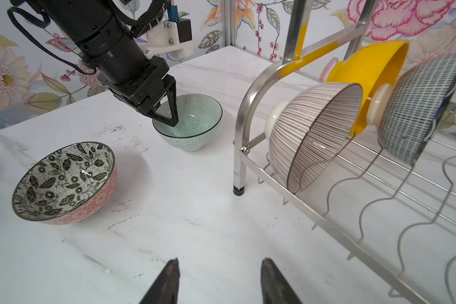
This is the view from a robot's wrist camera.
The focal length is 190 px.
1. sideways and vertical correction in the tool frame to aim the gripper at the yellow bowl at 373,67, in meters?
right: 0.169 and up: 0.080
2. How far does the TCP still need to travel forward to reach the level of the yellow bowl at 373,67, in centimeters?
16.0
